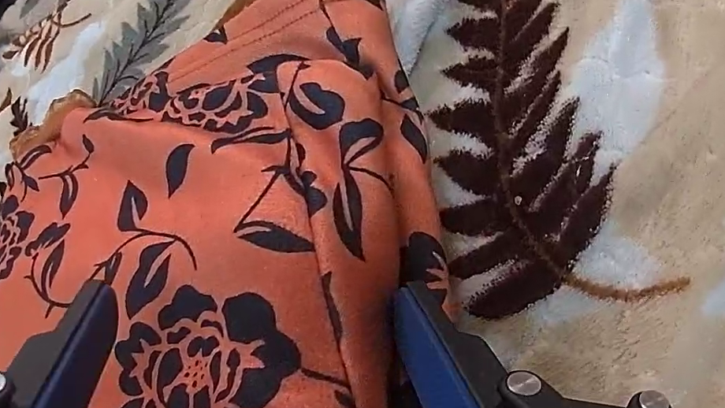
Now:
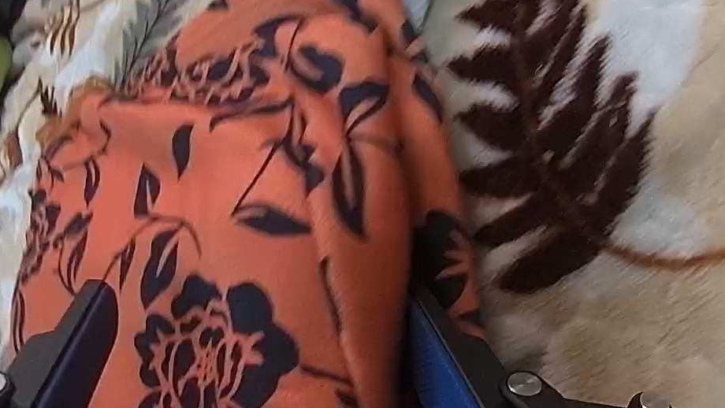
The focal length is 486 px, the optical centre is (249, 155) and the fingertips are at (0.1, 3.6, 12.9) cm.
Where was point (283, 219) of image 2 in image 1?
[287, 236]
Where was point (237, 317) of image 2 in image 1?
[234, 326]
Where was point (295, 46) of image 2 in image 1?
[298, 82]
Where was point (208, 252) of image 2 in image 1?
[204, 265]
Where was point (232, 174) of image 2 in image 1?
[234, 194]
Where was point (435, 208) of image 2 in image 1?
[419, 237]
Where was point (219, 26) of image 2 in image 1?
[215, 57]
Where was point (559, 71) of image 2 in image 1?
[532, 126]
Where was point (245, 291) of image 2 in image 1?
[245, 301]
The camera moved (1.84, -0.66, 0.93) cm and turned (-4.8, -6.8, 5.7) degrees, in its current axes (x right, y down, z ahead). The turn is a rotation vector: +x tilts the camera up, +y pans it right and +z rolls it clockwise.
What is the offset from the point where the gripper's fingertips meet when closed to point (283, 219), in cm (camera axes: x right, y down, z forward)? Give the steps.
In image 1: (287, 236)
Lens distortion: small
With the camera's turn undone = (287, 236) rotated by (4.8, 6.8, -5.7) degrees = (351, 189)
Disparity in x = 351 - 283 = 68 px
Pixels from centre = 351 - 249 = 102 px
Depth = (focal length * move right - pixels from centre * move ahead) / disparity = (486 * 1.84 - 102 * 0.93) / 68 = (894.24 - 94.86) / 68 = 799.38 / 68 = 11.8 cm
Right of the camera = (x - centre x) * depth / focal length = (283 - 249) * 11.8 / 486 = 0.8 cm
Down from the camera = (y - centre y) * depth / focal length = (219 - 155) * 11.8 / 486 = 1.6 cm
Offset = (right, down, depth) - fingertips = (0.8, 1.6, 11.8) - (0.1, 3.6, 12.9) = (0.7, -2.0, -1.1) cm
Between the fingers? no
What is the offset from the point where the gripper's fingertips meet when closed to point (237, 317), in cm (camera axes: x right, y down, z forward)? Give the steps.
In image 1: (234, 326)
Lens distortion: small
With the camera's turn undone = (234, 326) rotated by (4.8, 6.8, -5.7) degrees = (306, 280)
Disparity in x = 306 - 237 = 69 px
Pixels from centre = 306 - 249 = 57 px
Depth = (focal length * move right - pixels from centre * move ahead) / disparity = (486 * 1.84 - 57 * 0.93) / 69 = (894.24 - 53.01) / 69 = 841.23 / 69 = 12.2 cm
Right of the camera = (x - centre x) * depth / focal length = (237 - 249) * 12.2 / 486 = -0.3 cm
Down from the camera = (y - centre y) * depth / focal length = (317 - 155) * 12.2 / 486 = 4.1 cm
Offset = (right, down, depth) - fingertips = (-0.3, 4.1, 12.2) - (0.1, 3.6, 12.9) = (-0.4, 0.5, -0.7) cm
Between the fingers? yes
